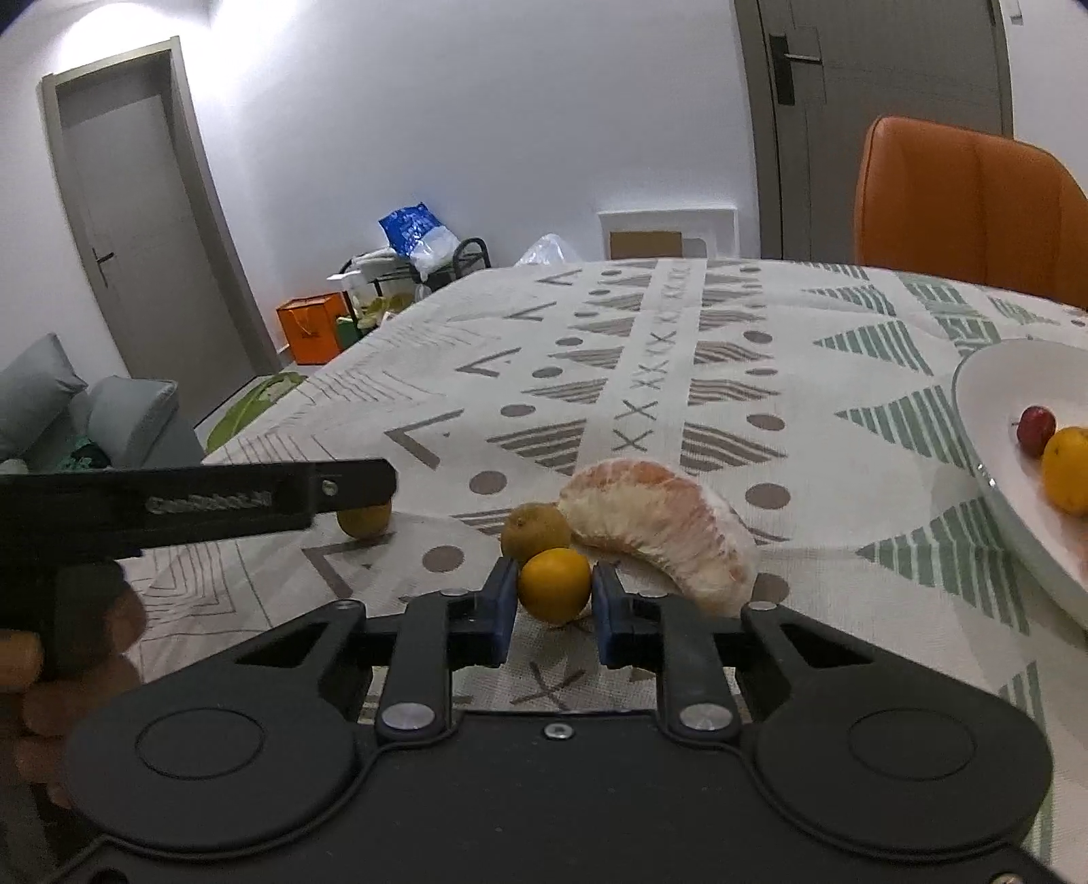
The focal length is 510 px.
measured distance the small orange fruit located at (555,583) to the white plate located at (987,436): 191 mm
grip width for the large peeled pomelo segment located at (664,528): 37 mm
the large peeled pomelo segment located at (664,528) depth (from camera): 177 mm
